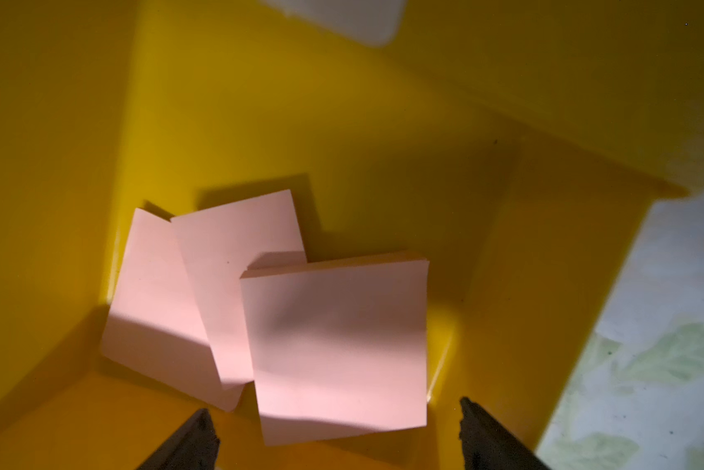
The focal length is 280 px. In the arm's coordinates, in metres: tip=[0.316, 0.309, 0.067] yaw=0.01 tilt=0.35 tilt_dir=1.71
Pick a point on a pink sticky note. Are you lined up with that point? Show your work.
Pink sticky note: pixel (154, 335)
Spot straight below the gripper: (335, 377)
Offset right in the image ≈ -0.097 m
Offset up in the image ≈ 0.005 m
Image right, in the arm's axes = (cos(yaw), sin(yaw)) = (cos(0.01), sin(0.01)) = (1.000, 0.010)
Image up, in the arm's axes = (-sin(yaw), cos(yaw)) = (-0.010, 1.000)
Move = offset right × image right + offset up × image up = -0.097 × (1.000, 0.010) + 0.005 × (-0.010, 1.000) = (-0.097, 0.004) m
Target = tip + move = (0.316, 0.309) + (-0.097, 0.004) = (0.219, 0.313) m
Length of the move = √((-0.097)² + 0.004²) = 0.097 m
Lined up (within 0.02 m)? 0.097 ≥ 0.02, so no
